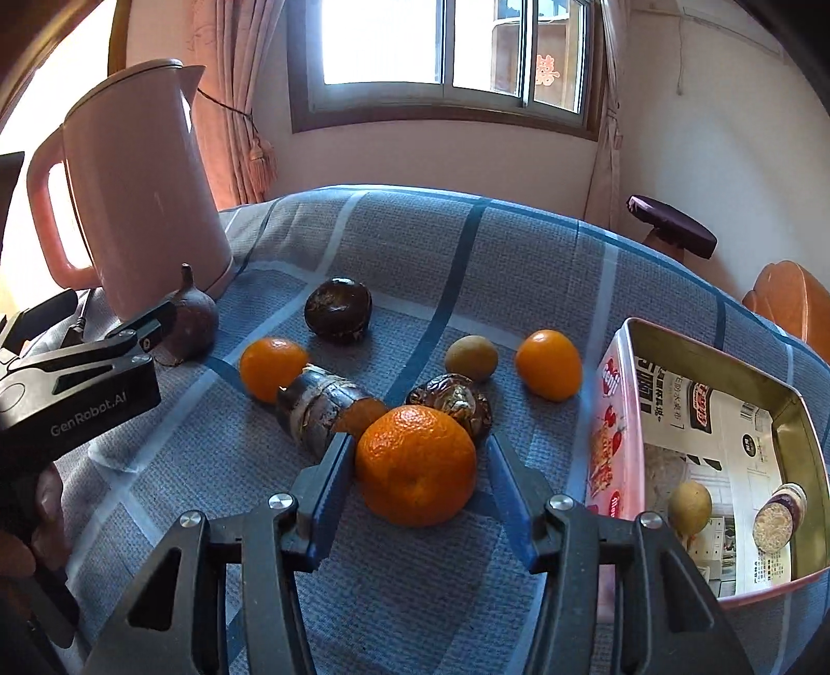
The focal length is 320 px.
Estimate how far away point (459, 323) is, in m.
0.21
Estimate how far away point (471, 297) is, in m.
0.21
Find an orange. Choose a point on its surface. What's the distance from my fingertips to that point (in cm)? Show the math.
Where the fingertips would meet: at (421, 445), depth ≈ 12.9 cm
Orange: at (416, 455), depth ≈ 10.4 cm
Ahead = object depth - fingertip depth = 10.4 - 12.9 = -2.5 cm
Right of the fingertips ≈ -0.2 cm
Down from the fingertips ≈ -0.3 cm
Distance = √(ahead² + right² + down²) = √((-2.5)² + (-0.2)² + (-0.3)²) = 2.5 cm
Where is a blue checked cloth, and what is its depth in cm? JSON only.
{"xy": [445, 598], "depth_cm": 9.8}
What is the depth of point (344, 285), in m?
0.20
